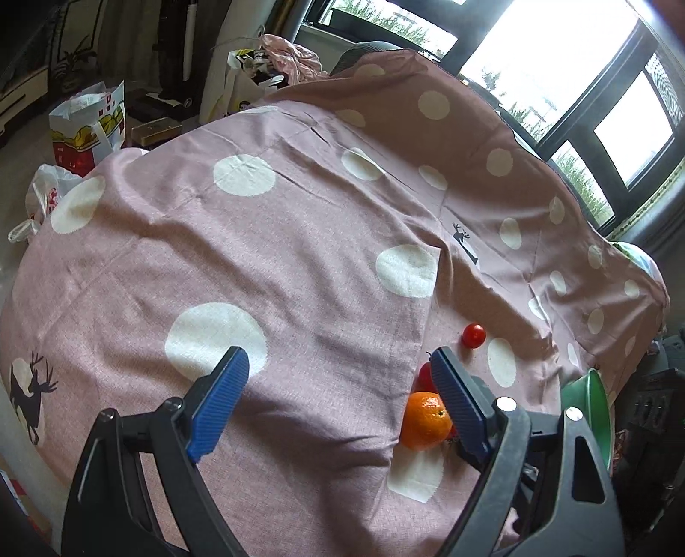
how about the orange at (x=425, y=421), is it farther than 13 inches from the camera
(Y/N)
N
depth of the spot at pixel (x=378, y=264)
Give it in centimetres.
Its depth is about 24.7 centimetres.
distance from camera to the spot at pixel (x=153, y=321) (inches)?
Around 5.4 inches.
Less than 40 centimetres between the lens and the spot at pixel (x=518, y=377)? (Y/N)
Y
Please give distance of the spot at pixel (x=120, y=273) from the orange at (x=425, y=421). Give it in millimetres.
Just about 234 millimetres.
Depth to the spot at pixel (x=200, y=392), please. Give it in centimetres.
Its depth is about 7.6 centimetres.
